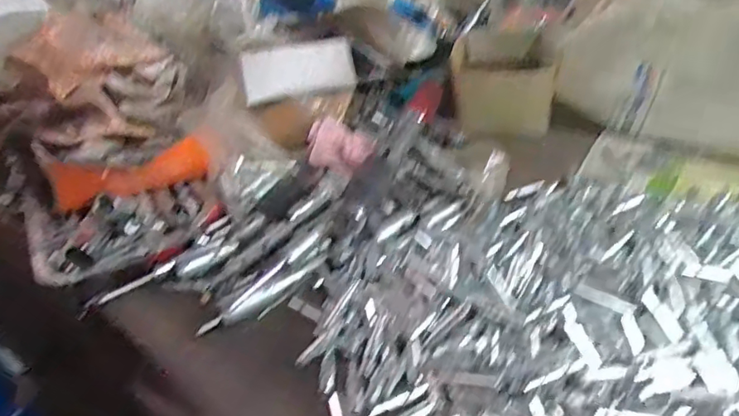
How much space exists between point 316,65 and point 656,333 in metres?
0.487

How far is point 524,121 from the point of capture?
75.8 cm

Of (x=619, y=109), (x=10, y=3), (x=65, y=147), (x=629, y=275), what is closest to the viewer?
(x=629, y=275)

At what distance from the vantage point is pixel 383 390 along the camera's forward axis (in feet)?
1.512

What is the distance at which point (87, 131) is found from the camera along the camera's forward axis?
572 mm

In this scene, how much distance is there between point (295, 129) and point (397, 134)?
5.29 inches

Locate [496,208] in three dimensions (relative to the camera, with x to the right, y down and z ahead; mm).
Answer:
(147, 0, 643)

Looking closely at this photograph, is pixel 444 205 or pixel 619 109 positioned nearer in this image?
pixel 444 205

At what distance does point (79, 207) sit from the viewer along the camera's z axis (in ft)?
1.922

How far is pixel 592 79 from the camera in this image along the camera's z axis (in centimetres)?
72.4

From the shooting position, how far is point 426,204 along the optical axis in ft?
2.147

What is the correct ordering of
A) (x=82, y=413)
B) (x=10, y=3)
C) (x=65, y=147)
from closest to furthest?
(x=65, y=147), (x=10, y=3), (x=82, y=413)

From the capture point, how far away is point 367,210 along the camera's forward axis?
0.600 metres

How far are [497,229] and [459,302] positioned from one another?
0.123m

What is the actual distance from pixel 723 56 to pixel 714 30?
1.32 inches

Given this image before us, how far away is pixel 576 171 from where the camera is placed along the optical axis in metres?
0.698

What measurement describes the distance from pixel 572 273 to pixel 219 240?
14.85 inches

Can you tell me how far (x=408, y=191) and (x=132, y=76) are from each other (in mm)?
346

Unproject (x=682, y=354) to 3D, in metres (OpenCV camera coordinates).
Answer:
(0.247, 0.116, 0.439)

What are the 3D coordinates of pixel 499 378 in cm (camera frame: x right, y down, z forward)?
(10.3, 13.4, 43.7)

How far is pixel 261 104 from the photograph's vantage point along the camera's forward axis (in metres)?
0.676

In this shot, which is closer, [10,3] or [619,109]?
[10,3]

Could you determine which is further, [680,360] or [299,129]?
[299,129]
